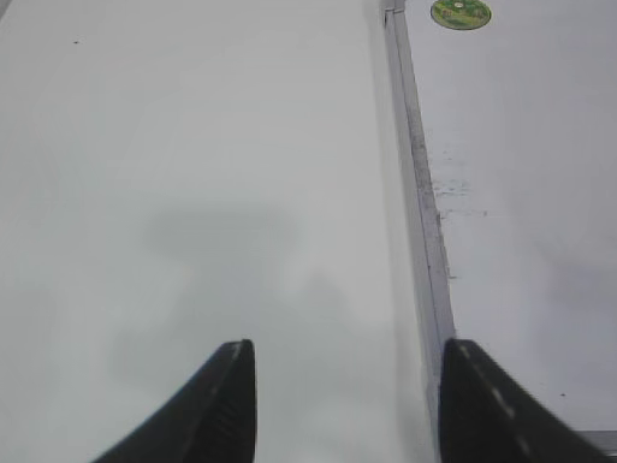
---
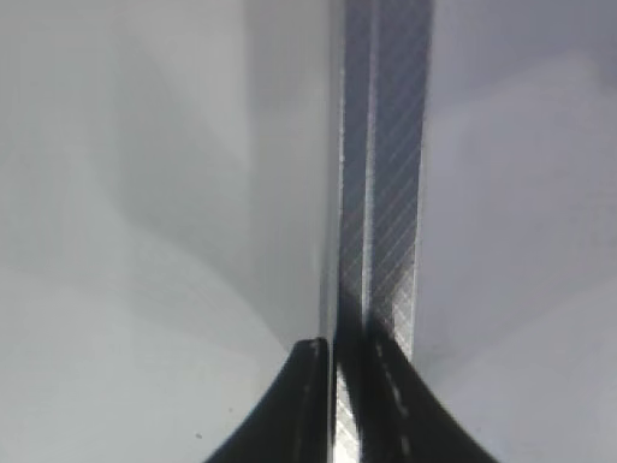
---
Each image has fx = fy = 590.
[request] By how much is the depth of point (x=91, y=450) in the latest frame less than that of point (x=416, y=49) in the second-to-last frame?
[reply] 37.1 cm
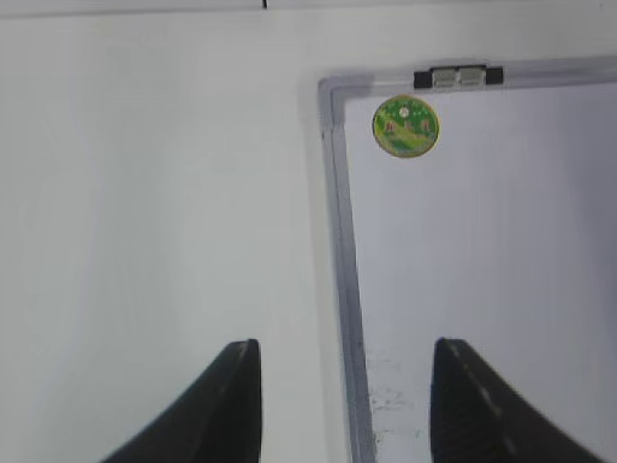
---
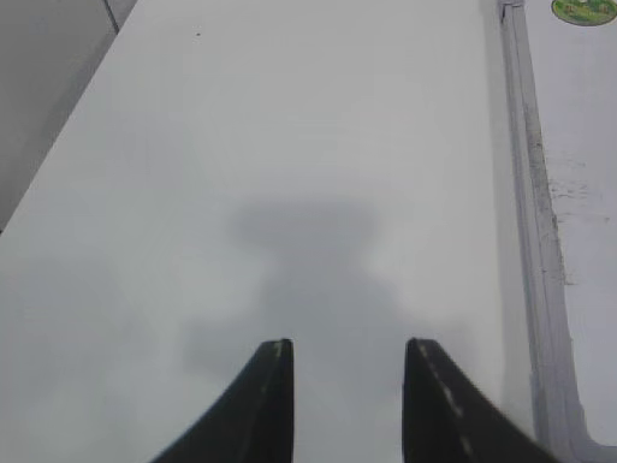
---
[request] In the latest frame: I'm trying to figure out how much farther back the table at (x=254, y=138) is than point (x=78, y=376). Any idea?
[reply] ~10.9 cm
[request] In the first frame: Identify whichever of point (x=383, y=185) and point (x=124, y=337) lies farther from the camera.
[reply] point (x=383, y=185)
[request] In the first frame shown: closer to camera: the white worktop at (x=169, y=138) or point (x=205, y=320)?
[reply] point (x=205, y=320)
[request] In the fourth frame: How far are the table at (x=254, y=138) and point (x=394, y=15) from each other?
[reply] ~19.3 cm
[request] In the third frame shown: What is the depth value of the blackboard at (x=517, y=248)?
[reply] ~44.9 cm
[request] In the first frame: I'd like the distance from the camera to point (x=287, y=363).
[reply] ~33.6 cm
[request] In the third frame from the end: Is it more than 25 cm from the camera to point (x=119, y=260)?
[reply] no
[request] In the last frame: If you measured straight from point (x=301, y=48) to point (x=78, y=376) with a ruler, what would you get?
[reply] ~32.7 cm
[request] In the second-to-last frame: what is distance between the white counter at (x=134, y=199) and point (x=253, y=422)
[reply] ~38.2 cm
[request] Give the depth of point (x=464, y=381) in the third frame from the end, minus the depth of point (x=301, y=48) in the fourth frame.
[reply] -40.8 cm
